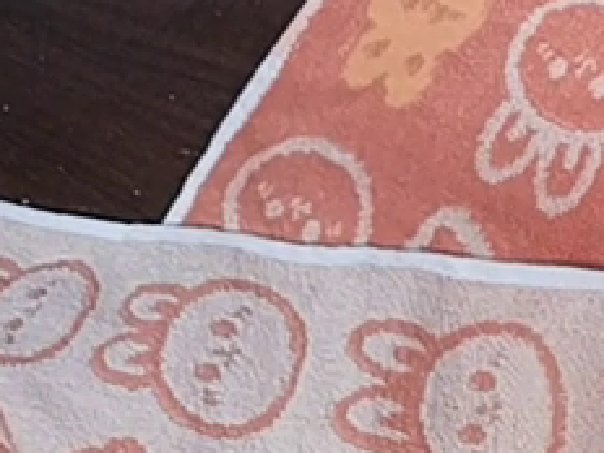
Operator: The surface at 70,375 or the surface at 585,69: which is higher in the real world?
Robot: The surface at 70,375
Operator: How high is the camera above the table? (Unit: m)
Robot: 0.245m
